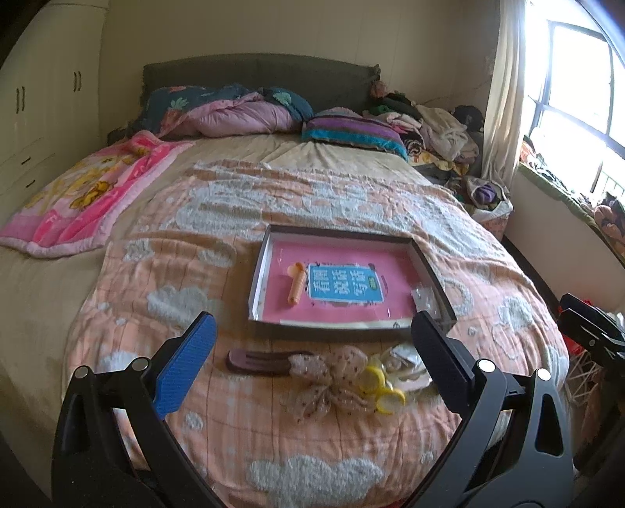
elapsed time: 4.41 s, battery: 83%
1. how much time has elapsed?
4.41 s have elapsed.
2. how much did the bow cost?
can't tell from a photo
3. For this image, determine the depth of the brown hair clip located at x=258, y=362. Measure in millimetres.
263
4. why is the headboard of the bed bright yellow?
it isn't, it's dark grey
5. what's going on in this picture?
a robot gripper is reaching over a bed with a peach cloud-patterned cover, where a shallow pink-bottomed tray and some hair accessories are lying near a bright window.
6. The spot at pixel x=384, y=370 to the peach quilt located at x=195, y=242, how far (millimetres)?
384
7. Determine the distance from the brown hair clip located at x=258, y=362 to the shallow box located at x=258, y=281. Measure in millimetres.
126
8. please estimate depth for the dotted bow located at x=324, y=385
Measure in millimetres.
241
